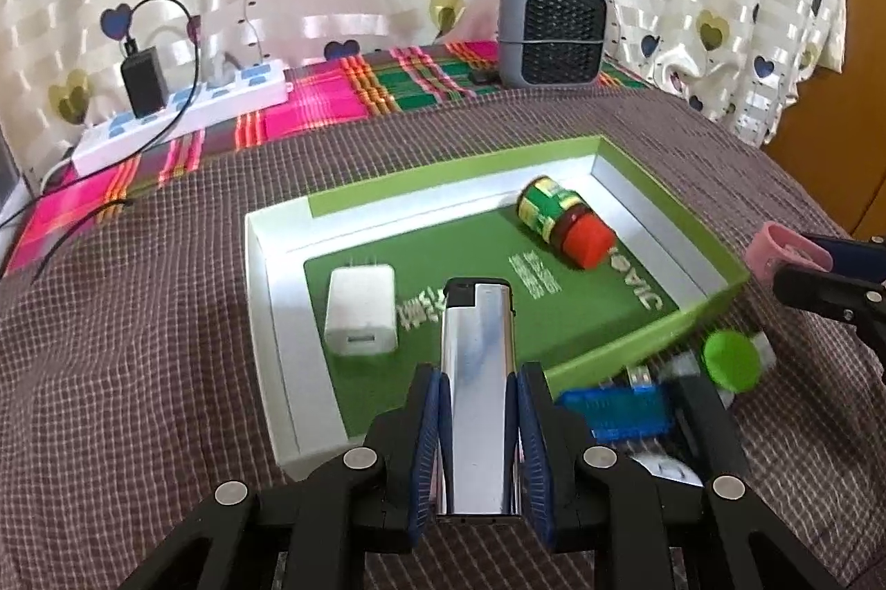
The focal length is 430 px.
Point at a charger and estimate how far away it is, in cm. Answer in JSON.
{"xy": [363, 310], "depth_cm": 18.7}
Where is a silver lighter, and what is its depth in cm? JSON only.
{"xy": [477, 391], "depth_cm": 11.8}
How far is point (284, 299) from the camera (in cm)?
21.3
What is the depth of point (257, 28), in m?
0.393
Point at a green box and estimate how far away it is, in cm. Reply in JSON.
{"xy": [669, 205], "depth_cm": 24.3}
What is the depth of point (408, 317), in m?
0.210
